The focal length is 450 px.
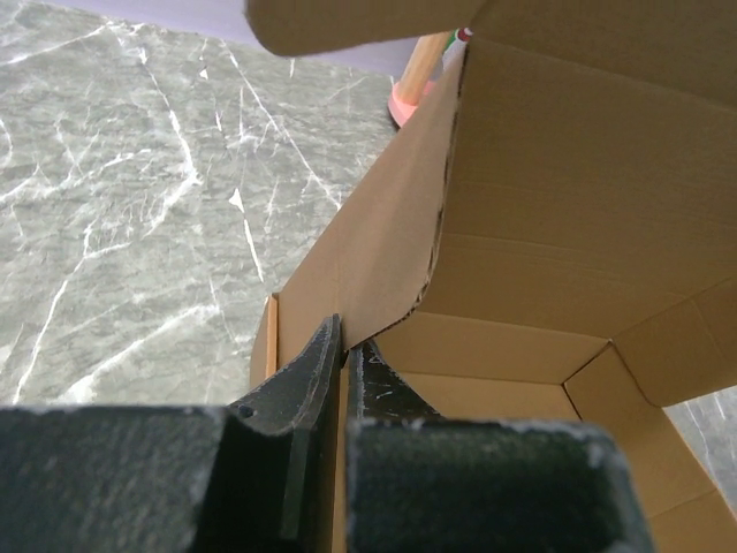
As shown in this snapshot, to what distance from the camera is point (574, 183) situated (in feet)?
0.515

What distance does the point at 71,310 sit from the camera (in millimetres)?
261

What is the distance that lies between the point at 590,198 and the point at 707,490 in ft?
0.694

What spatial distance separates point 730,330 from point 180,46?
553mm

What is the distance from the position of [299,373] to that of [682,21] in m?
0.122

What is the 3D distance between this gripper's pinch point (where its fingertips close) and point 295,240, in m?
0.230

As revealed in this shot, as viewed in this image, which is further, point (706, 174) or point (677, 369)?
point (677, 369)

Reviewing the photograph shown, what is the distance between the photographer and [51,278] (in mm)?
269

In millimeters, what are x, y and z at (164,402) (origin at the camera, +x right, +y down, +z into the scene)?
(-112, 68, 248)

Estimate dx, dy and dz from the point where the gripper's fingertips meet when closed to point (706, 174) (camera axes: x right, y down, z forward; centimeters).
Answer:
(12.4, -5.4, 0.6)

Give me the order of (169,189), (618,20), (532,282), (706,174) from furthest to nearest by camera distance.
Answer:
(169,189) > (532,282) > (706,174) > (618,20)

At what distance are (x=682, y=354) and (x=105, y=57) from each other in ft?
1.759

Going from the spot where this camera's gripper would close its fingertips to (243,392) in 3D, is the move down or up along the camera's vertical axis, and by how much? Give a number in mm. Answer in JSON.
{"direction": "down", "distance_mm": 50}

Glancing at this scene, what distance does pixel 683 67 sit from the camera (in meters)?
0.118

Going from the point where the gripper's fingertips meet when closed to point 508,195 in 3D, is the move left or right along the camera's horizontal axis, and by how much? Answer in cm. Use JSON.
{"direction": "right", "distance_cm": 5.7}

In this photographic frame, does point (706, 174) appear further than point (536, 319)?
No

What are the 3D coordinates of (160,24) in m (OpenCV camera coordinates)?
(-0.235, -0.290, 0.508)

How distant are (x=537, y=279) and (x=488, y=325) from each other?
49 mm

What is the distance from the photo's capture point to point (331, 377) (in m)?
0.097

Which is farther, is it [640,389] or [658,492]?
[640,389]

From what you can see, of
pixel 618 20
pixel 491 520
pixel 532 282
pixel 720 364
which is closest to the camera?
pixel 491 520

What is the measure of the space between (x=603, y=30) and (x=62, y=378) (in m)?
0.277

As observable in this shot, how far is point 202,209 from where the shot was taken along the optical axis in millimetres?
351

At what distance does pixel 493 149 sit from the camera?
142 millimetres

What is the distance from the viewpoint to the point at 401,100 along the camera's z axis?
21.39 inches

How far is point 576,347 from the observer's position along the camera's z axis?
11.29 inches

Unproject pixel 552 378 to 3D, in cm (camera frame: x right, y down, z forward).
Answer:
(12.9, 6.9, 31.3)
